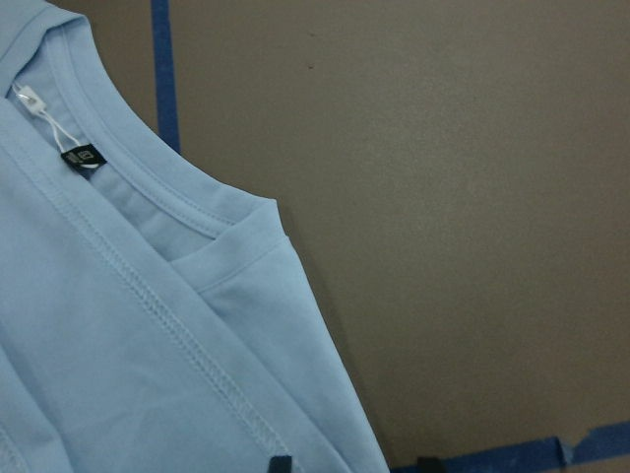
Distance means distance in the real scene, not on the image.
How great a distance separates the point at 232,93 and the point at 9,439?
176 millimetres

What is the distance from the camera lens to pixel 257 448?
0.165 m

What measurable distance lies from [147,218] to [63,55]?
117mm

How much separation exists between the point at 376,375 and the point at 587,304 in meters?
0.086

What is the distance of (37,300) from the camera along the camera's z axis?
0.194 meters

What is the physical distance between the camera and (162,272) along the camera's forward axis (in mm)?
193

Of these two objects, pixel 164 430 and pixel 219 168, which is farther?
pixel 219 168

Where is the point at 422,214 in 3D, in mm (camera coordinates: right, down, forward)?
(45, -9, 195)

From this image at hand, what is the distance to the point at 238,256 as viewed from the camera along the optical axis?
0.192m

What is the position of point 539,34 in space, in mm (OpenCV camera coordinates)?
(111, -99, 225)

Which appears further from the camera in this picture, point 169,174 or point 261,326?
point 169,174

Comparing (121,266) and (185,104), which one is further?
(185,104)

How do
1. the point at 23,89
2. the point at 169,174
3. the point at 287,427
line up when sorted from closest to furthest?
the point at 287,427, the point at 169,174, the point at 23,89

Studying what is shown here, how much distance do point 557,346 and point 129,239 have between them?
7.06 inches

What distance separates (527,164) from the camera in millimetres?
199

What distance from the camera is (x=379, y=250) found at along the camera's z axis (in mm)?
190

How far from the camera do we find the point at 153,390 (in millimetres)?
175

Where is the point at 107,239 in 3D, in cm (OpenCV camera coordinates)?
(-9.2, 0.2, 20.1)

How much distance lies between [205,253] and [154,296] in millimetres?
27

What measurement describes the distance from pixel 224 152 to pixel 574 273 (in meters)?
0.159

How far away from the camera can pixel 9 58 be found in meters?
0.248

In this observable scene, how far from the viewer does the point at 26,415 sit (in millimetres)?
175

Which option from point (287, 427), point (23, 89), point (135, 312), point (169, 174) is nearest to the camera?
point (287, 427)
